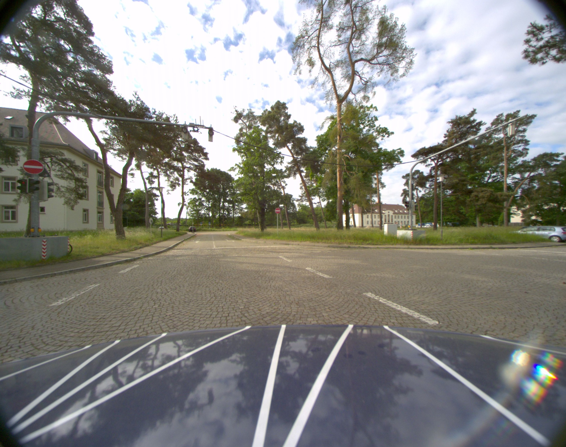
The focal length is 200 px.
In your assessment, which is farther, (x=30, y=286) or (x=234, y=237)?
(x=234, y=237)

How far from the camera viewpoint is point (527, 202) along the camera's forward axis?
5187 cm

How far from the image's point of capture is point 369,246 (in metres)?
15.6

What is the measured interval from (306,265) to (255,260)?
2697 millimetres

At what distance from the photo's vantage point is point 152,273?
23.0 feet

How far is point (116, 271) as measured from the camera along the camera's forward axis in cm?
780

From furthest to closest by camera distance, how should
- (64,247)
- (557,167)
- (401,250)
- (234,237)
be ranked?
(557,167) → (234,237) → (401,250) → (64,247)

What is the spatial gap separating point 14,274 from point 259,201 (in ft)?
64.1

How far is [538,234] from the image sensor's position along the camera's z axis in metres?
18.6

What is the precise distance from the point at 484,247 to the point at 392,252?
826 cm

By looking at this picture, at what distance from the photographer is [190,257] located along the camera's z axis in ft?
35.5

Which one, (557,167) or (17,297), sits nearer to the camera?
(17,297)

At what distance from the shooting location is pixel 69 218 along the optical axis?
86.9 ft

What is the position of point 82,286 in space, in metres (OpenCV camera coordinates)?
(-5.80, 1.73, 5.71)

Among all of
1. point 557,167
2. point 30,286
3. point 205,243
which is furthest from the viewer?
point 557,167

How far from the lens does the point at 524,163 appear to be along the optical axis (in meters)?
56.3

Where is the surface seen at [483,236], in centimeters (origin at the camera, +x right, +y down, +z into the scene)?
(1586, 87, 1584)

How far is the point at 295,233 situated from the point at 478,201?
78.0 feet

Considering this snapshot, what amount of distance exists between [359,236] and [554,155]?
66.0m

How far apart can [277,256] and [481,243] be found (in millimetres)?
16119

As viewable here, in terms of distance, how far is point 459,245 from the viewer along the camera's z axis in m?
14.9

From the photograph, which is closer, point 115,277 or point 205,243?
point 115,277

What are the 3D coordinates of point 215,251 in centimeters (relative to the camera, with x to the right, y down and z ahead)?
(-451, 170, 1303)
